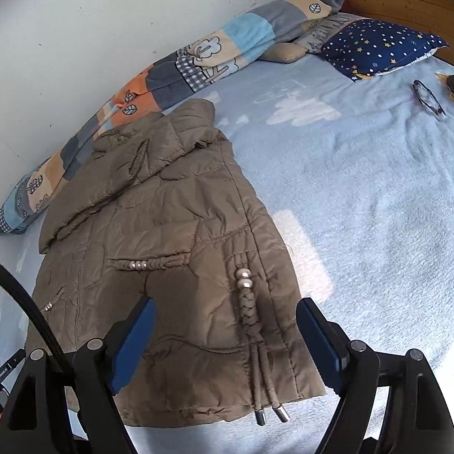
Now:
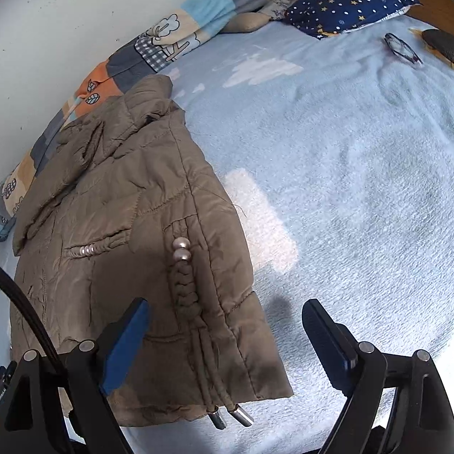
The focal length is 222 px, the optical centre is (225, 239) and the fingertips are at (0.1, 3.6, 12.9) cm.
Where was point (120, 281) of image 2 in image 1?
[179, 298]
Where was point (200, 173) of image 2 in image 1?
[259, 214]
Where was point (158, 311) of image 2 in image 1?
[219, 327]
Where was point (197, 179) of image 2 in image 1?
[256, 218]
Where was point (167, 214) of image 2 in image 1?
[228, 246]
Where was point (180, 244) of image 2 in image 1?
[243, 274]
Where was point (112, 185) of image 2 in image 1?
[165, 207]
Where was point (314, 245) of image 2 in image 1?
[345, 282]
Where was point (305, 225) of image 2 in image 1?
[338, 265]
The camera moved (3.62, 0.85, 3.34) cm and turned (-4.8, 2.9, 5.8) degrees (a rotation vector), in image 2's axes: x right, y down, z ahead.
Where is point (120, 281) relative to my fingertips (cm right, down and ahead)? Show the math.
In image 1: (179, 298)
Lens distortion: too large to triangulate
Depth by eye ≈ 15.7 cm
Right of the camera ≈ -8.2 cm
Down from the camera ≈ 3.2 cm
From the fingertips = (right, down, depth) - fingertips = (-8.2, 3.2, 15.7) - (0.1, 3.6, 12.9) = (-8.3, -0.4, 2.8) cm
Is that point where the fingertips would close? no
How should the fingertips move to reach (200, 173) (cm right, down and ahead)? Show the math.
In image 1: (259, 214)
Lens distortion: small
With the camera's turn undone = (259, 214) rotated by (4.8, -2.9, -5.8) degrees = (244, 192)
Disparity in x = 244 - 200 = 44 px
Pixels from centre = 244 - 225 = 19 px
Depth = (focal length * move right - pixels from centre * move ahead) / disparity = (222 * 3.62 - 19 * 3.34) / 44 = (803.64 - 63.46) / 44 = 740.18 / 44 = 16.8 cm
Right of the camera ≈ -1.9 cm
Down from the camera ≈ -5.2 cm
From the fingertips = (right, down, depth) - fingertips = (-1.9, -5.2, 16.8) - (0.1, 3.6, 12.9) = (-2.0, -8.8, 3.9) cm
Is that point where the fingertips would close? no
